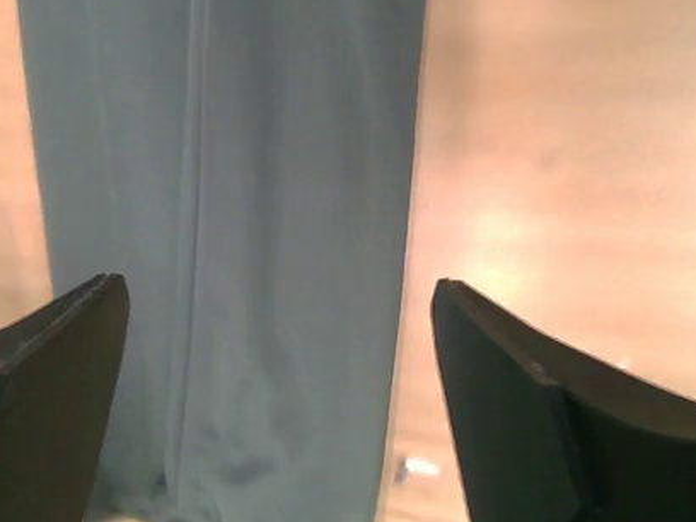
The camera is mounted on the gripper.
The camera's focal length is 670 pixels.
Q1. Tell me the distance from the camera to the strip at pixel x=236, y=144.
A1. 0.30 meters

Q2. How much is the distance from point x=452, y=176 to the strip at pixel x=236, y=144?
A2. 0.10 meters

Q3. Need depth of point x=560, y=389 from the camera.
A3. 0.09 meters

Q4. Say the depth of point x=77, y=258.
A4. 0.35 meters

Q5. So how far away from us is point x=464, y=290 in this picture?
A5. 0.14 meters

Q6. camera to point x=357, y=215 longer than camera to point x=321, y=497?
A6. No

